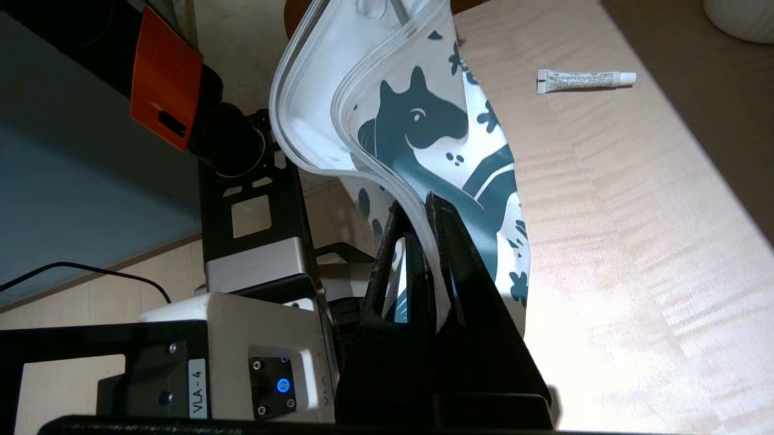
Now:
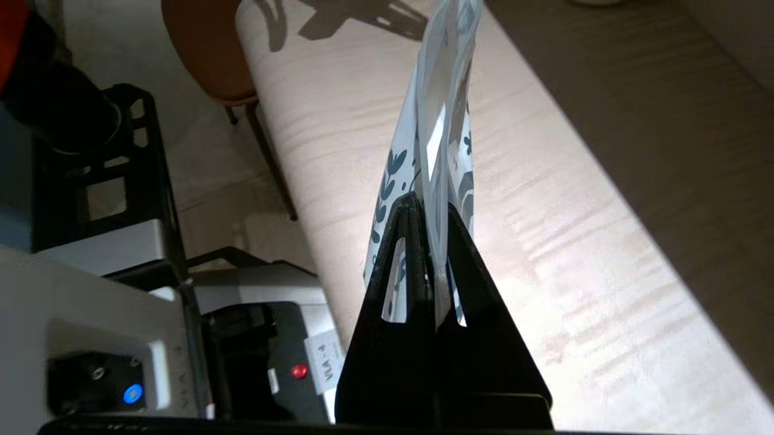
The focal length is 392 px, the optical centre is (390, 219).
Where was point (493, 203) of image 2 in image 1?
[637, 272]
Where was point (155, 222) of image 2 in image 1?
[295, 240]
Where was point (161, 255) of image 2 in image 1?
[301, 269]
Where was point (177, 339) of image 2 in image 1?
[318, 345]
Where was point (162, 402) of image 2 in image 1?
[312, 401]
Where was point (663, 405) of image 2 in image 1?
out of view
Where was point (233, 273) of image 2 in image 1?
[345, 268]
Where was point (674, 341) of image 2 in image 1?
out of view
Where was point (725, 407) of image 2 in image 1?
out of view
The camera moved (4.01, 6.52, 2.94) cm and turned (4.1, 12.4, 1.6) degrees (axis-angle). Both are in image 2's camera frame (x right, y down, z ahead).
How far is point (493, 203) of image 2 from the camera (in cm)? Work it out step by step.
Same point in image 1: (637, 272)
Lens distortion: small
Without the rotation = (637, 272) rotated by (-4.1, -12.4, -1.6) degrees = (535, 289)
Shift in y = 289 - 203 = 86 px
Pixels from centre = 289 - 219 = 70 px
Depth = (focal length * move down - pixels from centre * move ahead) / shift = (392 * 6.52 - 70 * 2.94) / 86 = (2555.84 - 205.8) / 86 = 2350.04 / 86 = 27.3 cm
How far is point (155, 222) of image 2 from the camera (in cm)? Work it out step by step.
Same point in image 1: (295, 240)
Lens distortion: small
Without the rotation = (295, 240) rotated by (-4.1, -12.4, -1.6) degrees = (199, 275)
Shift in y = 275 - 222 = 53 px
Pixels from centre = 275 - 219 = 56 px
Depth = (focal length * move down - pixels from centre * move ahead) / shift = (392 * 6.52 - 56 * 2.94) / 53 = (2555.84 - 164.64) / 53 = 2391.2 / 53 = 45.1 cm
